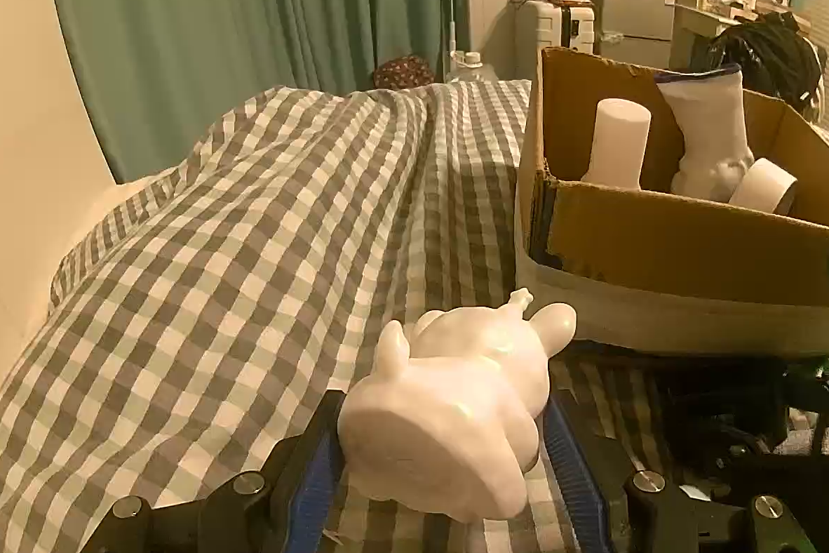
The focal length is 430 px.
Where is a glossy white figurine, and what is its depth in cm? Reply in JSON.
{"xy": [437, 431], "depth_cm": 8.7}
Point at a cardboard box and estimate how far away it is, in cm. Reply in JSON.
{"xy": [656, 270], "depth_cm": 16.0}
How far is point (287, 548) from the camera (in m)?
0.062
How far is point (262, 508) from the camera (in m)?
0.069
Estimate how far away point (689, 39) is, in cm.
166.5
